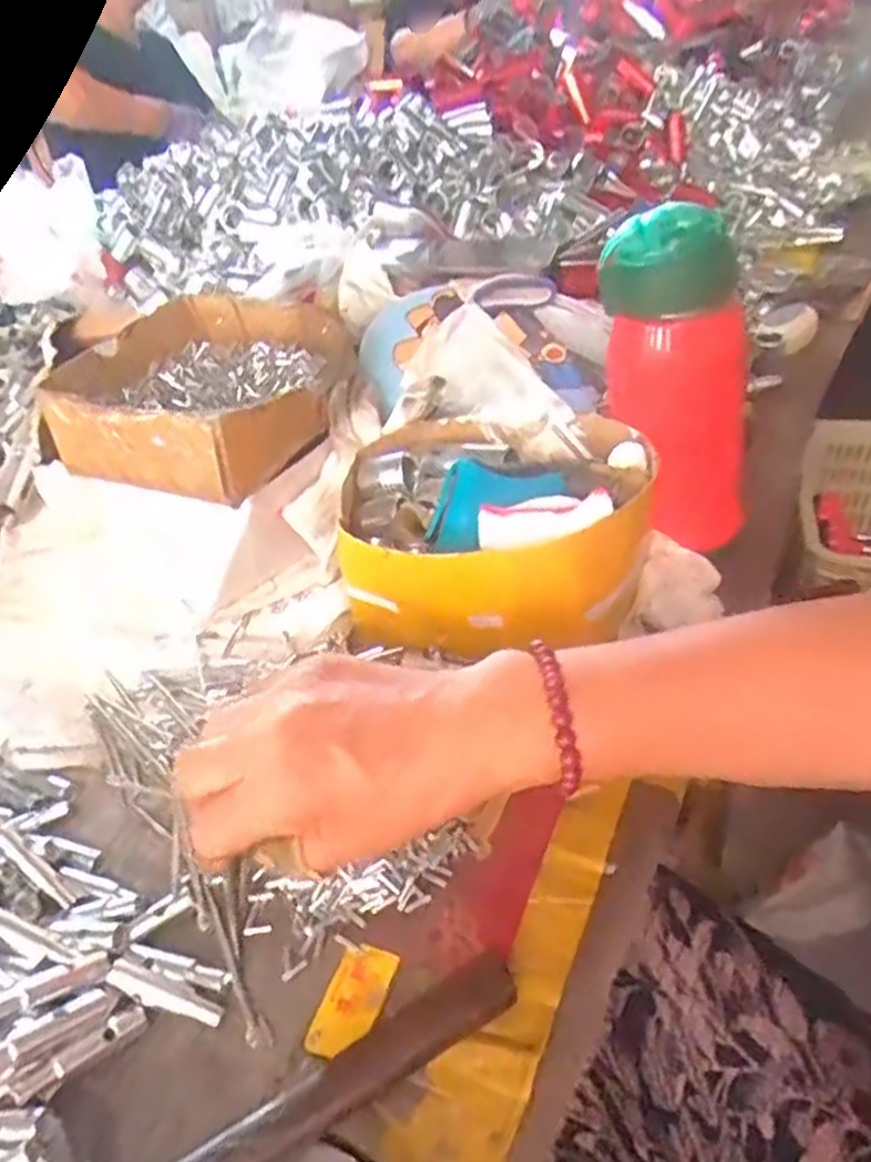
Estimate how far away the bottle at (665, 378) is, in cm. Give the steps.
Opposite edges: (667, 202), (694, 552)
True span ≈ 20.1 cm
Apparent span = √((694 - 667)² + (552 - 202)²) = 351 px
Focal length ≈ 800 px
Distance from the camera = focal length · true span / apparent span = 800 · 20.1 / 351 = 45.8 cm
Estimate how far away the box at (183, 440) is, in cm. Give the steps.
Opposite edges: (41, 382), (340, 380)
True span ≈ 20.4 cm
Apparent span = √((340 - 41)² + (382 - 380)²) = 299 px
Distance from the camera = focal length · true span / apparent span = 800 · 20.4 / 299 = 54.6 cm
